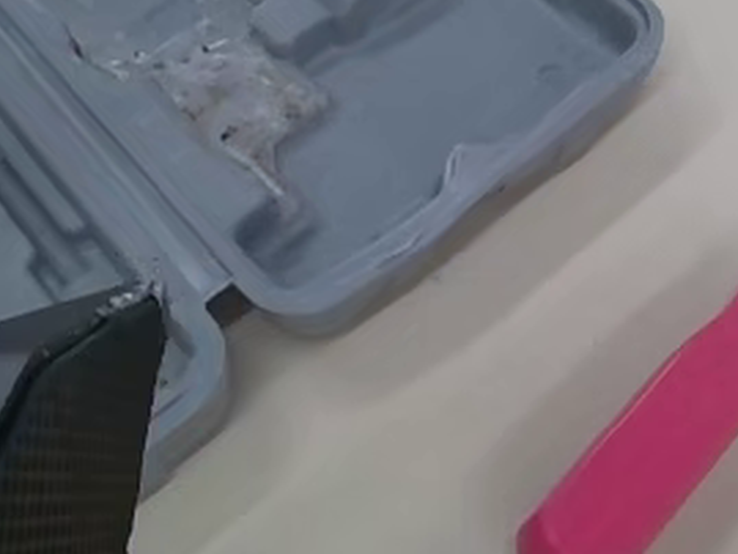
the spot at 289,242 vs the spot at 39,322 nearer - The spot at 39,322
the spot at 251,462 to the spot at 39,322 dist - 5.9 inches
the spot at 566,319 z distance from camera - 9.4 inches
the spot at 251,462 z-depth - 9.1 inches
